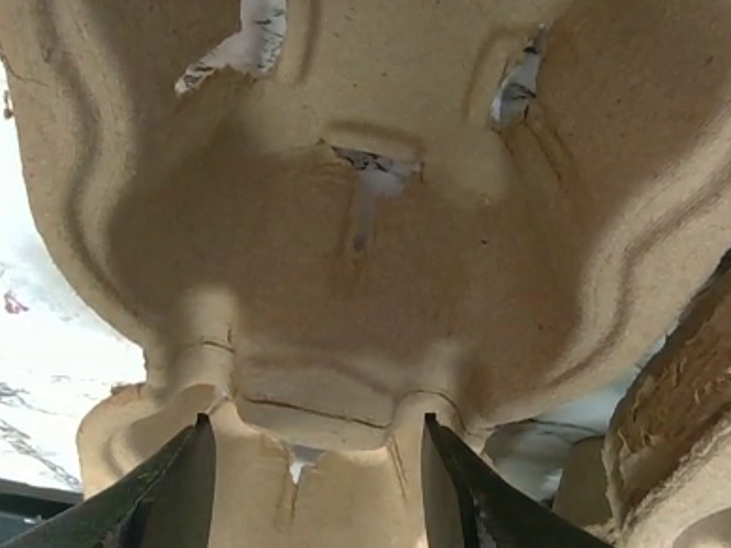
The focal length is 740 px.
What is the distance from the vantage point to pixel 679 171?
9.9cm

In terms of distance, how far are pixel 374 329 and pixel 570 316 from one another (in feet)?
0.12

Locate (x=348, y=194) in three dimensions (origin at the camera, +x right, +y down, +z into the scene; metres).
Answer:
(-0.004, -0.016, 0.151)

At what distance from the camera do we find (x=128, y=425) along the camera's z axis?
15.8 cm

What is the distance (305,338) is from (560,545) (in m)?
0.07

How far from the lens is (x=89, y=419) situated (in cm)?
15.9

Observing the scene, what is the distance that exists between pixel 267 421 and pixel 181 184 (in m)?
0.05

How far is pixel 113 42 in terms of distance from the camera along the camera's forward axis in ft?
0.33

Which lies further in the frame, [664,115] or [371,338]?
[371,338]

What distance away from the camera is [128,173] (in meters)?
0.12

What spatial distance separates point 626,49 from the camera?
0.11 meters

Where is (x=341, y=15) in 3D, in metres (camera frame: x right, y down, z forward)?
(-0.004, -0.045, 0.134)

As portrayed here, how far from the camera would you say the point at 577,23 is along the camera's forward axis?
123 millimetres

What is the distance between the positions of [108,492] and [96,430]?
0.06 meters

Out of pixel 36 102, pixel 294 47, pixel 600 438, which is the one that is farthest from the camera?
pixel 600 438

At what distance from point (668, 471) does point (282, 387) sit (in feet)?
0.23

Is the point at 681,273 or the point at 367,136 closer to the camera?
the point at 681,273

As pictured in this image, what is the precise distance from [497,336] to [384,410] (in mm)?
26

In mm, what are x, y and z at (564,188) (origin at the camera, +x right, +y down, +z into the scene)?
(32, -14, 122)

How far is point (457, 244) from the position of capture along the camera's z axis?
0.501 feet

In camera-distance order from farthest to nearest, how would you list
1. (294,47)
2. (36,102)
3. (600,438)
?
(600,438), (294,47), (36,102)

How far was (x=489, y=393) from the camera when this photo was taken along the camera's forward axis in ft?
0.46

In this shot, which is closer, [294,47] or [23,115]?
[23,115]
